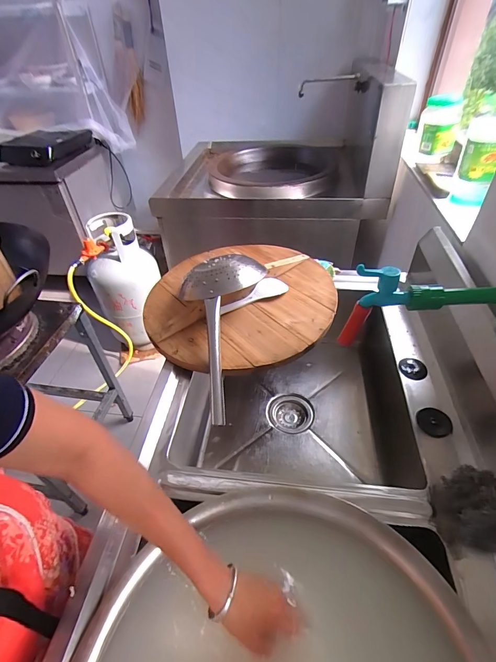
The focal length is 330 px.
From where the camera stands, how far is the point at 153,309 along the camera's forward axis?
76.5 centimetres

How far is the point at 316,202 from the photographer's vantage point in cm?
131.3

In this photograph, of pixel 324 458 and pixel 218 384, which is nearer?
pixel 218 384

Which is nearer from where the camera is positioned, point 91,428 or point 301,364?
point 91,428

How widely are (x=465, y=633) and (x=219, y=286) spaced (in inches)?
23.82

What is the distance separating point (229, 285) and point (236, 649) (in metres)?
0.542

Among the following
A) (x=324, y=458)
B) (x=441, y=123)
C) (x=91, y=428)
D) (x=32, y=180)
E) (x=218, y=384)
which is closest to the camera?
(x=91, y=428)

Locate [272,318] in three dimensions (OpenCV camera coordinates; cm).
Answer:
(5.2, -2.6, 71.2)

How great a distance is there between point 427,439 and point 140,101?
185.2 centimetres

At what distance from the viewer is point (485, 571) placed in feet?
1.386

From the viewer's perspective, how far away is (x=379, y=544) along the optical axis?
17.26 inches

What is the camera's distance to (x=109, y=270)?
1.382 meters

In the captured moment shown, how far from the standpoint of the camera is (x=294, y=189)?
1.439 metres

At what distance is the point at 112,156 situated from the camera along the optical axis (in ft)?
5.870

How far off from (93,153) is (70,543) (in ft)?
5.507

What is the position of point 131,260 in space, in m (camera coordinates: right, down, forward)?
(-0.480, -0.289, 1.368)

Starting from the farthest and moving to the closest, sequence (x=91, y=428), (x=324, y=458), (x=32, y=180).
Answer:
1. (x=32, y=180)
2. (x=324, y=458)
3. (x=91, y=428)

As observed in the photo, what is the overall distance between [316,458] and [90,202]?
1527mm

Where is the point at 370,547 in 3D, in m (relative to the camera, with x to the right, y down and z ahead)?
(0.163, 0.288, 0.445)

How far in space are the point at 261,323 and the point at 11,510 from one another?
496 millimetres

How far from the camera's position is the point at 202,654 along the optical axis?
1.238 feet

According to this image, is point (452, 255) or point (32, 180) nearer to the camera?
point (452, 255)

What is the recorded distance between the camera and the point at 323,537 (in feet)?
1.535
